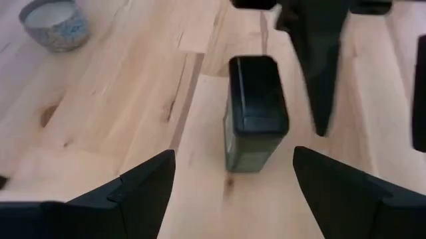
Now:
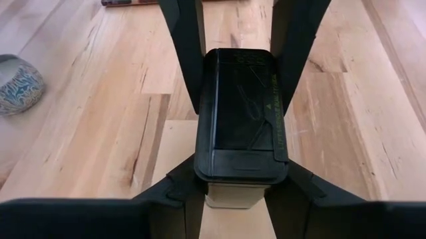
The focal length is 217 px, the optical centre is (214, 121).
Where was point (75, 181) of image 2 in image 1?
[120, 112]
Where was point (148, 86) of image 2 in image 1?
[185, 44]
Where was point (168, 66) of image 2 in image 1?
[202, 30]
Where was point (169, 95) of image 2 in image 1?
[203, 54]
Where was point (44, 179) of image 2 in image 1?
[93, 107]
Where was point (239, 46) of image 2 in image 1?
[267, 22]
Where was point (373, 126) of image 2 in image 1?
[371, 102]
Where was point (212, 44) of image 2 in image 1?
[243, 17]
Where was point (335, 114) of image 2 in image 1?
[343, 89]
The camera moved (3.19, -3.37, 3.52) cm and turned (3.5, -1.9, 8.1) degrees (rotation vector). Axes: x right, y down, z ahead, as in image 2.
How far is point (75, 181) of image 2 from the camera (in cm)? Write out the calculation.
Same point in image 1: (120, 112)
Lens distortion: small
With the camera's turn undone = (120, 112) rotated by (-3.5, 1.9, -8.1) degrees = (129, 138)
Disparity in x = 129 - 75 = 54 px
Pixels from centre = 129 - 214 = -85 px
Depth = (focal length * move right - pixels from centre * move ahead) / disparity = (217 * 3.19 - (-85) * 3.52) / 54 = (692.23 - (-299.2)) / 54 = 991.43 / 54 = 18.4 cm
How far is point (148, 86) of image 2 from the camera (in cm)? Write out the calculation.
Same point in image 1: (185, 44)
Lens distortion: small
With the camera's turn undone = (185, 44) rotated by (-3.5, 1.9, -8.1) degrees = (183, 63)
Disparity in x = 183 - 148 = 35 px
Pixels from centre = 183 - 214 = -31 px
Depth = (focal length * move right - pixels from centre * move ahead) / disparity = (217 * 3.19 - (-31) * 3.52) / 35 = (692.23 - (-109.12)) / 35 = 801.35 / 35 = 22.9 cm
